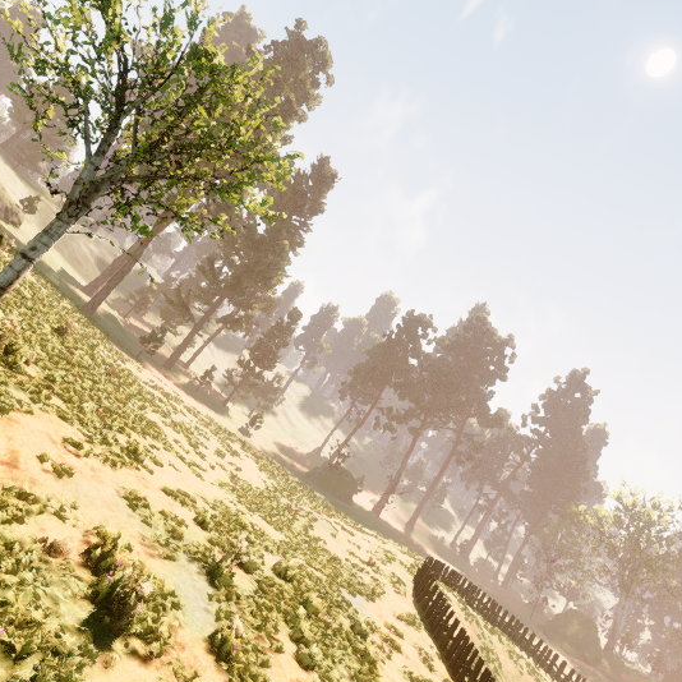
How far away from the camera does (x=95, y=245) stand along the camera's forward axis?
235 feet

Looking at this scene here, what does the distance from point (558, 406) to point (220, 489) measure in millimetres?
75379

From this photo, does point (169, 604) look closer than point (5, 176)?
Yes

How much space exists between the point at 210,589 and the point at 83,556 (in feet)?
8.63

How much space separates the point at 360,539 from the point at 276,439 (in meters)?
44.6

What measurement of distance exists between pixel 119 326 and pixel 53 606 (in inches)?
1731

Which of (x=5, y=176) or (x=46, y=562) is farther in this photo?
(x=5, y=176)

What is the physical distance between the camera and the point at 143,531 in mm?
8236

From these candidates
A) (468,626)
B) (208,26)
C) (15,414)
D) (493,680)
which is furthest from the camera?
(468,626)

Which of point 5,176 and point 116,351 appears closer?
point 116,351

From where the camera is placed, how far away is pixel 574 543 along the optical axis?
61013mm

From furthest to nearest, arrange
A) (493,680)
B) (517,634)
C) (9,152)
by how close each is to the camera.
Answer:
1. (9,152)
2. (517,634)
3. (493,680)

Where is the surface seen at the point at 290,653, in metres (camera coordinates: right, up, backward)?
(-0.95, -5.97, -7.72)

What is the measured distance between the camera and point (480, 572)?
71.9m

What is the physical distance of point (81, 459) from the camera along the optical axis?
9.10 metres

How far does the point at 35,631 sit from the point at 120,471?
20.3 feet

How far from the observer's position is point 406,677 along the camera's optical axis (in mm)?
10731

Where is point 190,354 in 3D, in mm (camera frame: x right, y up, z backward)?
(-26055, -2462, -71602)

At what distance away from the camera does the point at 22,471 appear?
7.21m

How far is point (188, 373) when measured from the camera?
55.3 meters

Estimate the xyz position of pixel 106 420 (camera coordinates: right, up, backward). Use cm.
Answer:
(-776, -267, -1364)

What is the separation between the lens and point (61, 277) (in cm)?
3956

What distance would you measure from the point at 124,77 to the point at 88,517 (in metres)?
8.60
